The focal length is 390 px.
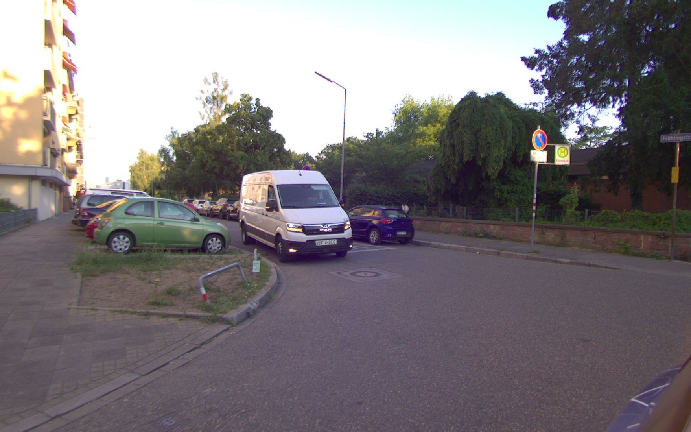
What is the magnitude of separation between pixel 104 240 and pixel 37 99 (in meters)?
16.9

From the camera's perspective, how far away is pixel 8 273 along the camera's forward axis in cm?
673

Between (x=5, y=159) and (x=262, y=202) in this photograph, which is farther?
(x=5, y=159)

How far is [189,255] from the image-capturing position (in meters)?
10.4

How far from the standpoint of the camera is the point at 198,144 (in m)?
42.0

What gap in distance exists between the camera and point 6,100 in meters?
20.1

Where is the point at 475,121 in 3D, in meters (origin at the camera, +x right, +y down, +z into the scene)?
(4.95, -3.47, 15.04)

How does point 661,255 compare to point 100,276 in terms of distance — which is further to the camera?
point 661,255

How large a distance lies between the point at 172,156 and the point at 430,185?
234 feet

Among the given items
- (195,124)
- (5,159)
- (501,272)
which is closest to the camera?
(501,272)

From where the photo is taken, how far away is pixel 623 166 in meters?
20.1

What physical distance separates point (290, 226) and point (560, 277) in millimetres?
6192

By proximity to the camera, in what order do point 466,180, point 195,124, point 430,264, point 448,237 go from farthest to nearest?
point 195,124 > point 466,180 > point 448,237 > point 430,264

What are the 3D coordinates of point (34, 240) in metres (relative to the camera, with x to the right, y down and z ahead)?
(-9.45, 0.72, 11.52)

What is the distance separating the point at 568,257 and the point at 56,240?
15262 mm

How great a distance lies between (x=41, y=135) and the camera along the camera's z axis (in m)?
21.0

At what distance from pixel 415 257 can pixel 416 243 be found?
4.68m

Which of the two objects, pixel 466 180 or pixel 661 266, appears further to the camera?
pixel 466 180

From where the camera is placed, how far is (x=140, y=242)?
10202 millimetres

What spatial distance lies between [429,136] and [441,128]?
124 feet

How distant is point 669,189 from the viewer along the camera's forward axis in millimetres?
18605

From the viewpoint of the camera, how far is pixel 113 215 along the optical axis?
9878 millimetres

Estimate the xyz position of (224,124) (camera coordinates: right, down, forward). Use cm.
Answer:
(-1357, -986, 4306)
